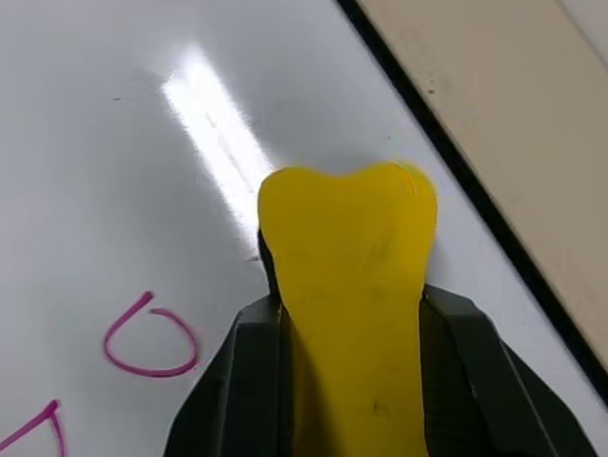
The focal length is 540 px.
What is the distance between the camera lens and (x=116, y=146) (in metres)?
0.126

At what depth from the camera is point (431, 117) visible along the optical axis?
0.123 metres

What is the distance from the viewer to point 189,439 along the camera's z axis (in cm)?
6.4

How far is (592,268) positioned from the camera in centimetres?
11.5

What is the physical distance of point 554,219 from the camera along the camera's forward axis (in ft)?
0.385

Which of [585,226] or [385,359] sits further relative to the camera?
[585,226]

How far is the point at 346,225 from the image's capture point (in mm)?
94

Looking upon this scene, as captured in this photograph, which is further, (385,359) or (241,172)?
(241,172)

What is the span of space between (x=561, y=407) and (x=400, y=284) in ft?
0.104

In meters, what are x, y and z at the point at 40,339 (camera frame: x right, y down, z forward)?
(-0.059, 0.025, 0.119)

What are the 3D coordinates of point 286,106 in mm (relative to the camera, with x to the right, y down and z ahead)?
(-4, -28, 125)

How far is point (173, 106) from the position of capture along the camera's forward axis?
4.99 inches

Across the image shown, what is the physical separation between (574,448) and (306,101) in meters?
0.089

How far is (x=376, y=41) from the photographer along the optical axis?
0.127 metres

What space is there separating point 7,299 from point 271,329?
2.91 inches

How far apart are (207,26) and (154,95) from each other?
21 mm

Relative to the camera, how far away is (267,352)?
0.076 meters

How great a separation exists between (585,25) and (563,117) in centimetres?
2.3

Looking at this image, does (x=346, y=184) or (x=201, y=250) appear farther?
(x=201, y=250)

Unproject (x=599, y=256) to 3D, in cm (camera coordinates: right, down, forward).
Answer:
(6.3, 0.6, 11.5)

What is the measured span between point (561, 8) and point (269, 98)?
2.77 inches
